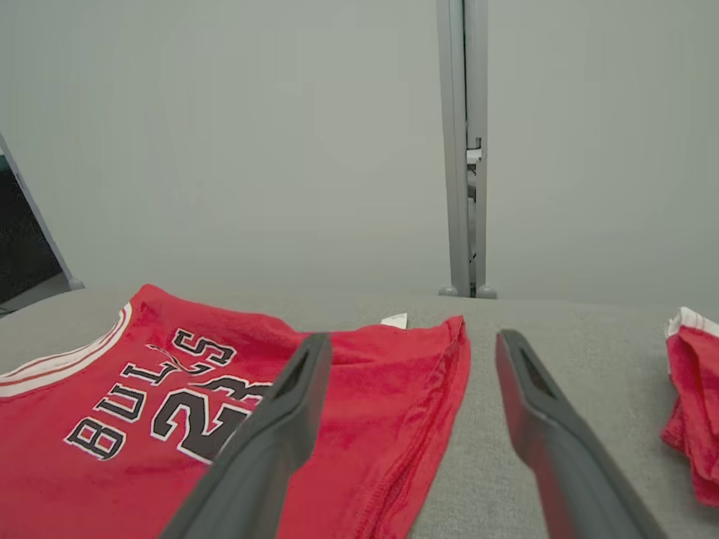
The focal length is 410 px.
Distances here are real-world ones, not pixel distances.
[request] Distance of the point at x=677, y=286 relative to the point at x=619, y=386?
[reply] I'd say 468 millimeters.
[request] the depth at the point at x=303, y=408?
[reply] The point at x=303, y=408 sits about 82 millimeters away.
[request] Could you check which is nearer to the camera, the point at x=483, y=495 or the point at x=643, y=273?
[reply] That's the point at x=483, y=495.
[request] The point at x=123, y=273 or the point at x=677, y=286: which one is nearer the camera?
[reply] The point at x=677, y=286 is nearer.
[request] What depth does the camera see the point at x=2, y=422 at?
[reply] It's about 363 millimeters away.
[request] What's the range from the camera to the point at x=619, y=386?
[reply] Close to 288 millimeters.
